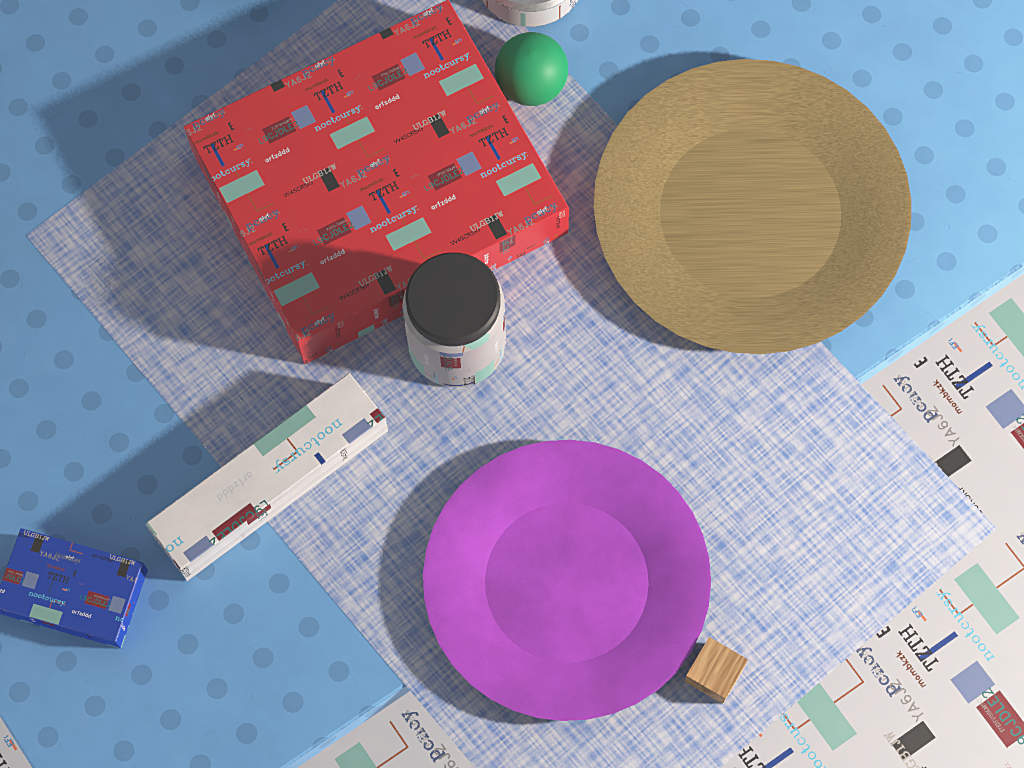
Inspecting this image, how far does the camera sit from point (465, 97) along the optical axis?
183.7cm

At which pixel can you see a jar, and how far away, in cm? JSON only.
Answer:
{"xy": [455, 319], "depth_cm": 172.6}

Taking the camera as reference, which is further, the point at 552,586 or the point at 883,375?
the point at 883,375

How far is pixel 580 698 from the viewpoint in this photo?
68.31 inches

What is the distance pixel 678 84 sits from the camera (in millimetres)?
1874

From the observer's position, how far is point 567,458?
178.9cm

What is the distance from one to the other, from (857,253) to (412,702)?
2.611 feet

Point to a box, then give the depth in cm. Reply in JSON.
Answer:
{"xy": [375, 176], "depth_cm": 181.7}

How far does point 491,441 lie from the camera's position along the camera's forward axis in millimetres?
1808

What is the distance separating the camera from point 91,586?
175.2 centimetres

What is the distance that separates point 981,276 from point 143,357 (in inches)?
25.10

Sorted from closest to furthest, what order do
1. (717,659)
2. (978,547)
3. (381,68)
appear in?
(717,659) < (381,68) < (978,547)

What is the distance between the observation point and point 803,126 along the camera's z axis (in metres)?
1.876

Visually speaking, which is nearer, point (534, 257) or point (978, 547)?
point (534, 257)

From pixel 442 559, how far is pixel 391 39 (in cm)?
40.2

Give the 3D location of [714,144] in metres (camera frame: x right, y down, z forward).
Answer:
(0.156, -0.185, 1.876)

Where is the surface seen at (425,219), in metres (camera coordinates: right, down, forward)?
(-0.064, -0.122, 1.806)

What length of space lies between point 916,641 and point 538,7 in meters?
0.866

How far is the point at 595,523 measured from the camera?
178.4 centimetres
